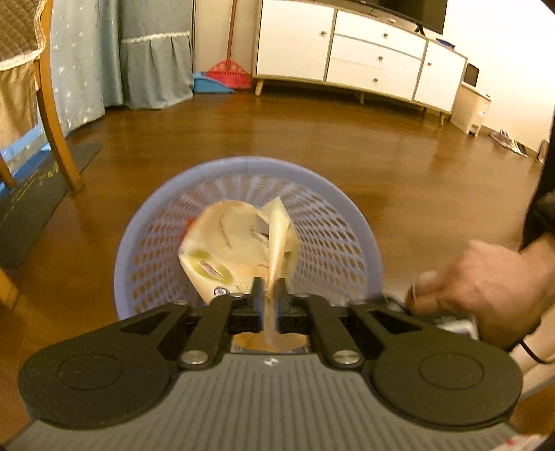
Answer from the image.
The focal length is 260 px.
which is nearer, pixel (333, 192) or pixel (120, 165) Pixel (333, 192).
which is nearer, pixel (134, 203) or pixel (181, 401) Pixel (181, 401).
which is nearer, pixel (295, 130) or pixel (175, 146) Pixel (175, 146).
